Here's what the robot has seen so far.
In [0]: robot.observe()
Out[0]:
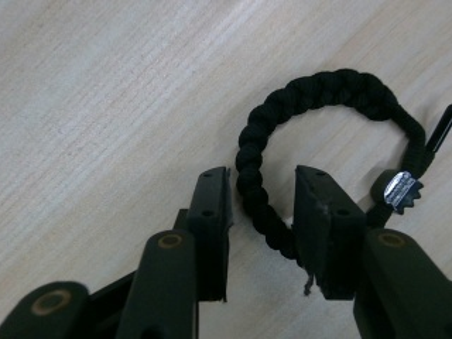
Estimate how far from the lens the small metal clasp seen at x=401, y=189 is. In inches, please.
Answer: 4.3 inches.
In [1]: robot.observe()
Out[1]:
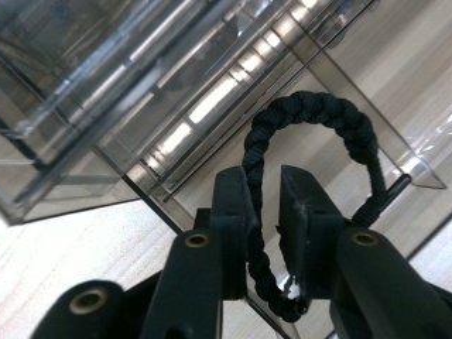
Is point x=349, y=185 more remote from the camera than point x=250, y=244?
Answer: Yes.
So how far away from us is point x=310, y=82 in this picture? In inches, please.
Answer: 6.0 inches.
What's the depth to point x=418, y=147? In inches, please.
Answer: 6.0 inches.
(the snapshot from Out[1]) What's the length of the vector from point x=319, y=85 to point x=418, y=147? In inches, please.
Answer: 2.3 inches.
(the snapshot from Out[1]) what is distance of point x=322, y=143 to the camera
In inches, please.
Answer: 6.0 inches.
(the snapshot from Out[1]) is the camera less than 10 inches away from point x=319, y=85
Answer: Yes.
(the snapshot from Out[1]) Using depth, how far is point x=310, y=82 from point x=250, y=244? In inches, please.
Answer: 4.0 inches.
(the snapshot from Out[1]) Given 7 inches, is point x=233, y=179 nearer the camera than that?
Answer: Yes.
